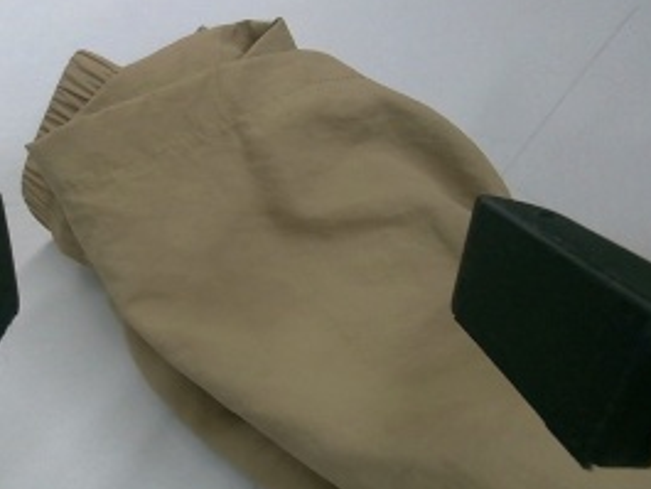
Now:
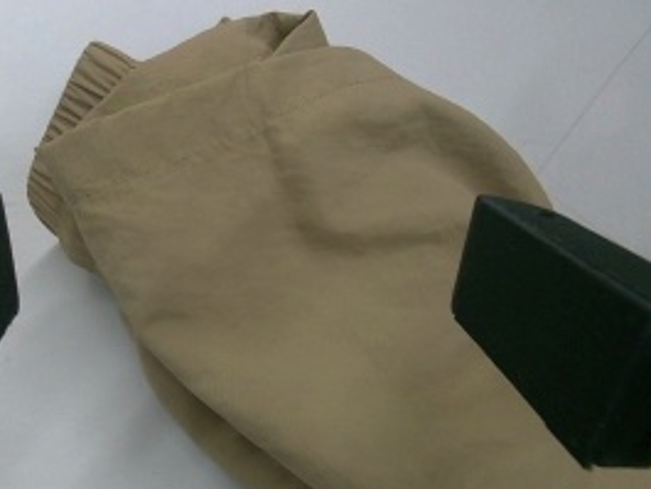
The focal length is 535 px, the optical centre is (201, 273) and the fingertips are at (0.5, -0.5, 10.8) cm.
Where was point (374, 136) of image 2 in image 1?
[338, 129]
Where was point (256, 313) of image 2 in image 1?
[232, 292]
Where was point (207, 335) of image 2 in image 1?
[188, 312]
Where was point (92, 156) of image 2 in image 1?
[76, 150]
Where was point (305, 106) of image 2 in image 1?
[273, 103]
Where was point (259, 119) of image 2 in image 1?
[229, 115]
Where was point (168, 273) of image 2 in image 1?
[148, 256]
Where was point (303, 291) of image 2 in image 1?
[276, 272]
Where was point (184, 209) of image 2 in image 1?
[163, 197]
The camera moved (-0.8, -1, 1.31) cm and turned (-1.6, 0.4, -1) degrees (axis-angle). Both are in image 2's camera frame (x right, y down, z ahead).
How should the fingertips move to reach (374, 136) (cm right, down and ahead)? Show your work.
In image 1: (338, 129)
Lens distortion: small
Corrected for the turn = (338, 129) rotated by (1.6, -0.4, 1) degrees = (338, 116)
Parallax in x = 338 - 374 = -36 px
Pixels from centre = 338 - 201 = 137 px
Depth = (focal length × move right - pixels from centre × move ahead) / parallax = (535 × (-0.8) - 137 × 1.31) / (-36) = (-428 - 179.47) / (-36) = -607.47 / (-36) = 16.9 cm
Right of the camera = (x - centre x) × depth / focal length = (374 - 201) × 16.9 / 535 = 5.5 cm
Down from the camera = (y - centre y) × depth / focal length = (136 - 273) × 16.9 / 535 = -4.3 cm
From the fingertips = (right, down, depth) - fingertips = (5.5, -4.3, 16.9) - (0.5, -0.5, 10.8) = (5.0, -3.8, 6.1) cm
Between the fingers? no
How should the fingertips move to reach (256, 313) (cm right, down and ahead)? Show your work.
In image 1: (232, 292)
Lens distortion: small
Corrected for the turn = (232, 292) rotated by (1.6, -0.4, 1) degrees = (228, 278)
Parallax in y = 278 - 313 = -35 px
Pixels from centre = 278 - 273 = 5 px
Depth = (focal length × move down - pixels from centre × move ahead) / parallax = (535 × (-1) - 5 × 1.31) / (-35) = (-535 - 6.55) / (-35) = -541.55 / (-35) = 15.5 cm
Right of the camera = (x - centre x) × depth / focal length = (256 - 201) × 15.5 / 535 = 1.6 cm
Down from the camera = (y - centre y) × depth / focal length = (313 - 273) × 15.5 / 535 = 1.2 cm
From the fingertips = (right, down, depth) - fingertips = (1.6, 1.2, 15.5) - (0.5, -0.5, 10.8) = (1.1, 1.7, 4.7) cm
Between the fingers? no
